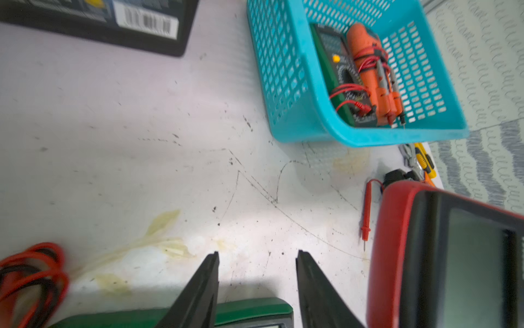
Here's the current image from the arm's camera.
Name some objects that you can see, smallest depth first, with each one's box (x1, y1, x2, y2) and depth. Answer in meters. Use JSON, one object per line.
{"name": "turquoise plastic basket", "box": [247, 0, 469, 147], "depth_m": 0.160}
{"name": "orange tool", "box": [361, 179, 383, 251], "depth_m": 0.260}
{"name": "red black cable", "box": [329, 83, 372, 116], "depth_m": 0.262}
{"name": "green multimeter", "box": [310, 24, 377, 127], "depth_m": 0.278}
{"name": "orange tool", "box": [346, 23, 403, 125], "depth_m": 0.309}
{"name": "red black cable", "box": [355, 45, 391, 75], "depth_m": 0.310}

